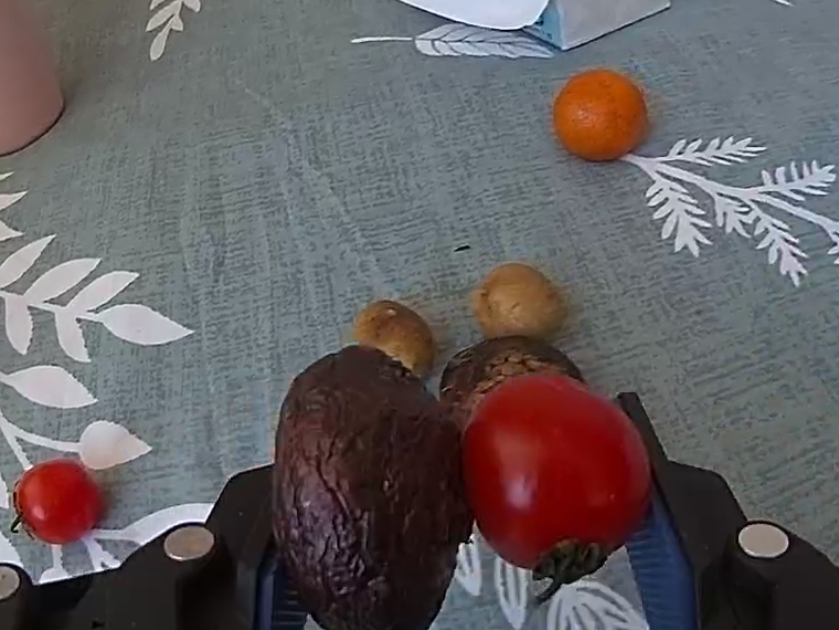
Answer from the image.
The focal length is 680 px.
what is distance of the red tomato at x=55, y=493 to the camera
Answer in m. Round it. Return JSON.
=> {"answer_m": 0.16}
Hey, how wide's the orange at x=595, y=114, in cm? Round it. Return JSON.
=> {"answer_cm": 4}
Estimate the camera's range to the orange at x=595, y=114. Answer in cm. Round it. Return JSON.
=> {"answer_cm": 27}
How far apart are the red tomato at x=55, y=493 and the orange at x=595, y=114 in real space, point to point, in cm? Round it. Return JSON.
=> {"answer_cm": 24}
